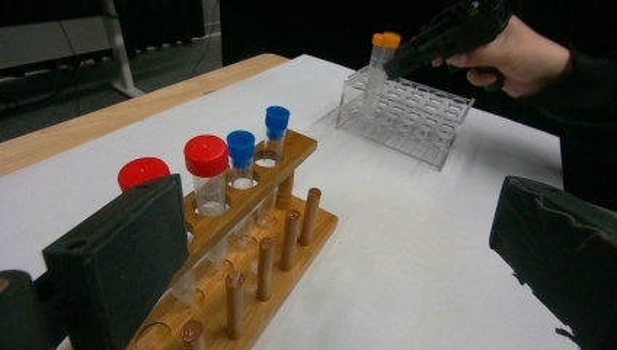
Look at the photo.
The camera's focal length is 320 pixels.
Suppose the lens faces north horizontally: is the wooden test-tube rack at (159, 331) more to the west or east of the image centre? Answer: west
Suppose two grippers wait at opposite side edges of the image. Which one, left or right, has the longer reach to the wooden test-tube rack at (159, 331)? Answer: right
